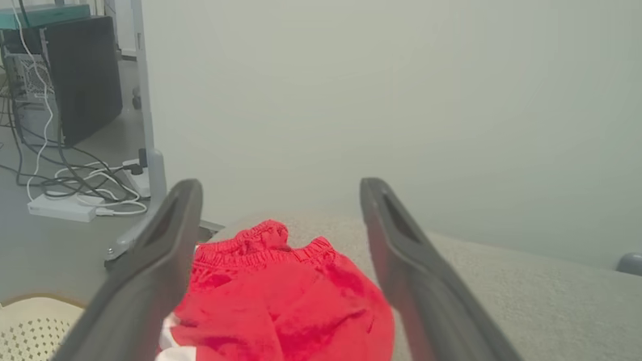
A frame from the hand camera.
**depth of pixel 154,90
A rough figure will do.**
approx. 33 inches

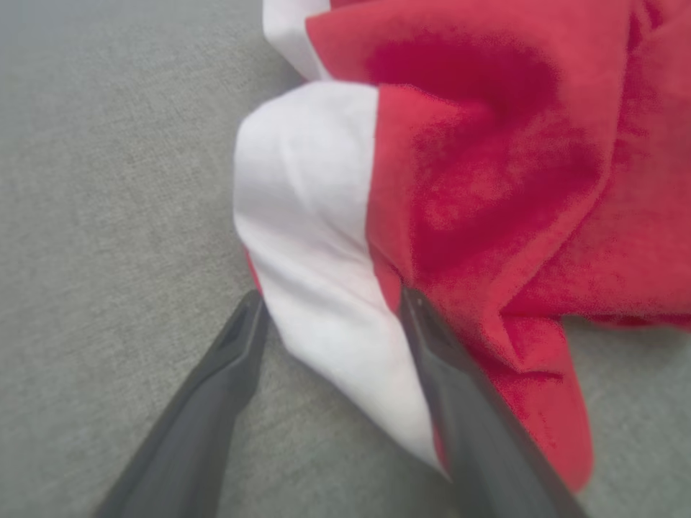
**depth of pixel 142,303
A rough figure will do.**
approx. 3 inches

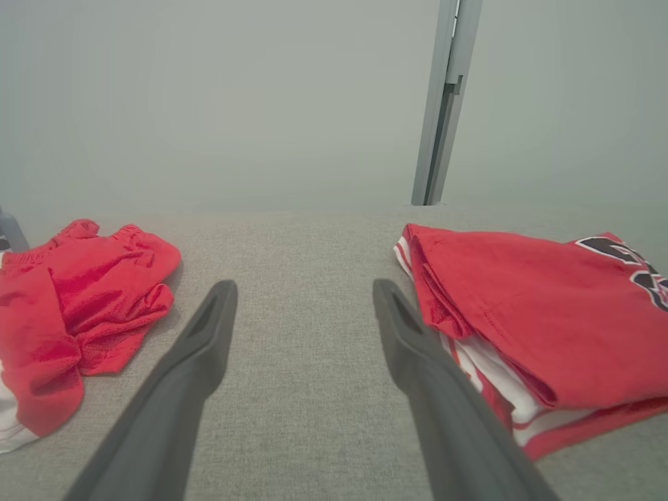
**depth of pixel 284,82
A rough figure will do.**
approx. 26 inches

